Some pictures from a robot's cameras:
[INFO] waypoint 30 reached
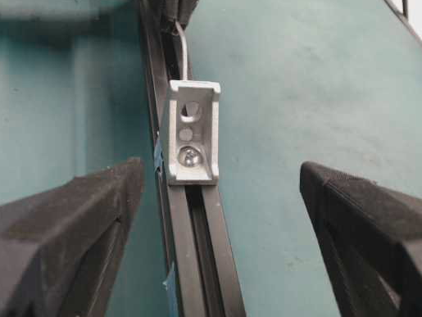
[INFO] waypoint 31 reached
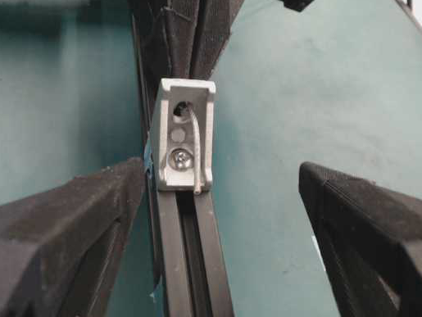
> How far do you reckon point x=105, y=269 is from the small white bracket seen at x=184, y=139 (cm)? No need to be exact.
7 centimetres
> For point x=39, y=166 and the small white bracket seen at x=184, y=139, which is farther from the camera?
point x=39, y=166
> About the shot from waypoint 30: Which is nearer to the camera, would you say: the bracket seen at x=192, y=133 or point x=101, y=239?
point x=101, y=239
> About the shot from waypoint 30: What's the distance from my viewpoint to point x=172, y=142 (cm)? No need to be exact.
19 centimetres
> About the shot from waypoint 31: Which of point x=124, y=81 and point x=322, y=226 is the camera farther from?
point x=124, y=81
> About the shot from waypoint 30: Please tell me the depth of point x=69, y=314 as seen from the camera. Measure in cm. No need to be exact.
12 centimetres
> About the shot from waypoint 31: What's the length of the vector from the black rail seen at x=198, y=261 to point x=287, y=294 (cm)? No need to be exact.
5 centimetres
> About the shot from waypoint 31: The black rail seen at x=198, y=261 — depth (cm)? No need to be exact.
16 centimetres
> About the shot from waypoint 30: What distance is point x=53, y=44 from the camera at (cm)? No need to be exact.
29 centimetres
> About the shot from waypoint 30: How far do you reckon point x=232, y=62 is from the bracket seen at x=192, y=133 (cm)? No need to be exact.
13 centimetres
